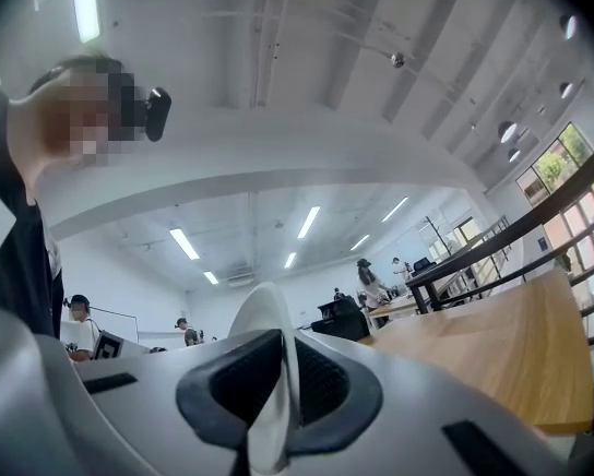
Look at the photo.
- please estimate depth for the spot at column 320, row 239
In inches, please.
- That's 252.2 in.
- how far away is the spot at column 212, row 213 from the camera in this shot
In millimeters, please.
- It's 3270 mm away.
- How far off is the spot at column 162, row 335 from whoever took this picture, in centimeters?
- I'd estimate 317.5 cm.
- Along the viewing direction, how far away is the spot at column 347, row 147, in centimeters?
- Looks like 184.4 cm.
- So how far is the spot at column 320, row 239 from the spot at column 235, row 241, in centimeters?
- Roughly 328.4 cm in a straight line.
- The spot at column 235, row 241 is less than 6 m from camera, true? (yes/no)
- yes
